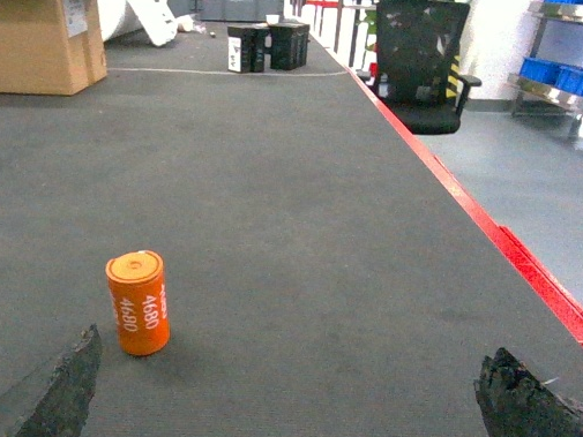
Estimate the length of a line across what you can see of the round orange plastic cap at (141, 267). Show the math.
Physical span ≈ 4.4 cm
Edge pixels: (106, 267), (162, 267)
Span in pixels = 162 − 106 = 56 px
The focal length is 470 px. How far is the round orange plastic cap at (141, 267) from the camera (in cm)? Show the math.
Distance from the camera = focal length × physical span / span in pixels = 470 × 4.4 / 56 = 36.9 cm
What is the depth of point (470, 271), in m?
0.52
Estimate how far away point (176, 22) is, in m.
2.05
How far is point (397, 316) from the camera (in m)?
0.45
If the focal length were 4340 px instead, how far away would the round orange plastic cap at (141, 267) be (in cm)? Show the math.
Distance from the camera = focal length × physical span / span in pixels = 4340 × 4.4 / 56 = 341.0 cm
